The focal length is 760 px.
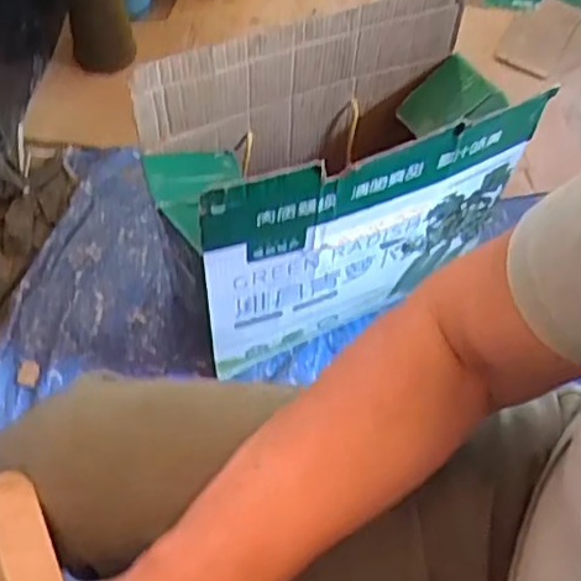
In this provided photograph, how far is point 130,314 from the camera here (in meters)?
0.91

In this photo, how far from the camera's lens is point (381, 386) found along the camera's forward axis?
403 millimetres

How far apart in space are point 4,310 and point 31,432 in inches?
21.31

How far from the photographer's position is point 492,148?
70.2cm

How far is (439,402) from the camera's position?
0.40m

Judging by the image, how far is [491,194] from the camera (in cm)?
78.5

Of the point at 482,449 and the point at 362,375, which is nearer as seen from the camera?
the point at 362,375

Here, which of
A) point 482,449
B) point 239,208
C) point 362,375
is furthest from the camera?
point 239,208

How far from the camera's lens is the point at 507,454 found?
482 mm

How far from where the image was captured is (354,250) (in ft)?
2.44

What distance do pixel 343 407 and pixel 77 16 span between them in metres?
0.81

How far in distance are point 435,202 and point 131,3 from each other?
59.8cm

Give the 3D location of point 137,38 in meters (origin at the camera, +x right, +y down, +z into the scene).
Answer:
(-0.229, -0.378, 1.132)

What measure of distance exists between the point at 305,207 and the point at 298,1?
679 mm

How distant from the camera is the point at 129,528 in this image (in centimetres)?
42.8

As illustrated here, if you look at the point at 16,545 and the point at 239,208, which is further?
the point at 239,208

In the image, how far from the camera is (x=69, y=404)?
44.5 centimetres

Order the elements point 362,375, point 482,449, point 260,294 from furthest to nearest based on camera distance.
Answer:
point 260,294 → point 482,449 → point 362,375

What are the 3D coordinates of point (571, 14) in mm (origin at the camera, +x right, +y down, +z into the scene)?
(428, -421, 1142)

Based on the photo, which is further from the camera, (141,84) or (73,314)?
(73,314)

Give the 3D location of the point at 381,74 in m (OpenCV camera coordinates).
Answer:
(0.092, -0.219, 0.767)

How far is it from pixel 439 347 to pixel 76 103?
0.84 m

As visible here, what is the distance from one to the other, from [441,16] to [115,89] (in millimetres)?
587
